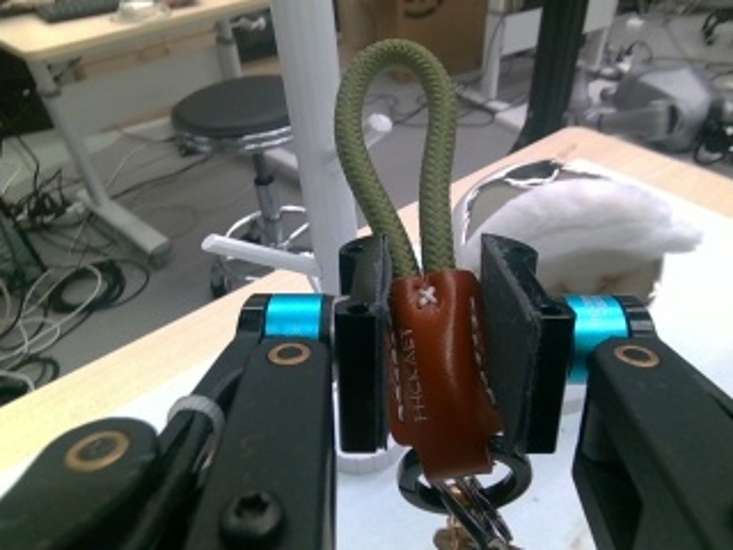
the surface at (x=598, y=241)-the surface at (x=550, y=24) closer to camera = the surface at (x=598, y=241)
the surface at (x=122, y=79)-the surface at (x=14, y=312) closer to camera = the surface at (x=14, y=312)
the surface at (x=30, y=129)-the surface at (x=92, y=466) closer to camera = the surface at (x=92, y=466)
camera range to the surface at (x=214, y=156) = 2.00 m
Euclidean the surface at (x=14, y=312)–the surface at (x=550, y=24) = 1.56 m
